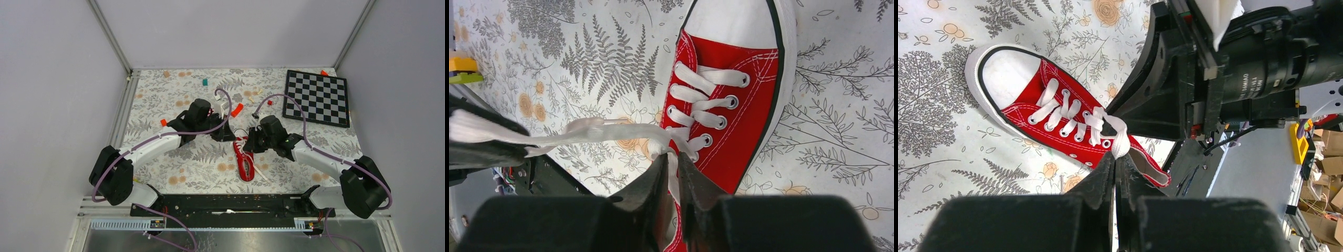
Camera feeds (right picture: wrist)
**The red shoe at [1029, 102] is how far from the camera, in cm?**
Approx. 22.0 cm

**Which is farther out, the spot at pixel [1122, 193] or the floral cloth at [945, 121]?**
The floral cloth at [945, 121]

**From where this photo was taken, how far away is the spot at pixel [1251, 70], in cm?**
Approx. 15.0 cm

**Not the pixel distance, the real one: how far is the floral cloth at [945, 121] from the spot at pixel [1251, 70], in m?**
Approx. 0.266 m

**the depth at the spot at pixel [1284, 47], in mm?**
Approx. 144 mm

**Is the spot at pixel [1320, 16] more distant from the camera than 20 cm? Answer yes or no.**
No

